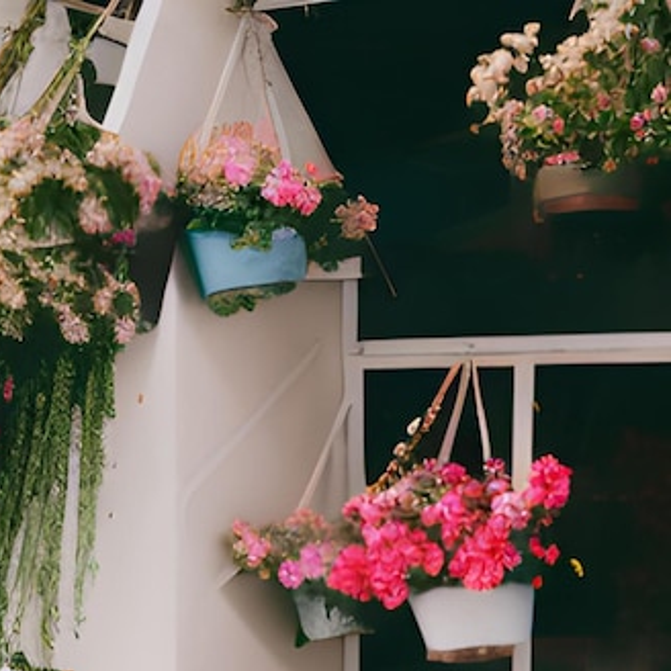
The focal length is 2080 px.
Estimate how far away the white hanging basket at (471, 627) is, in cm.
621.1
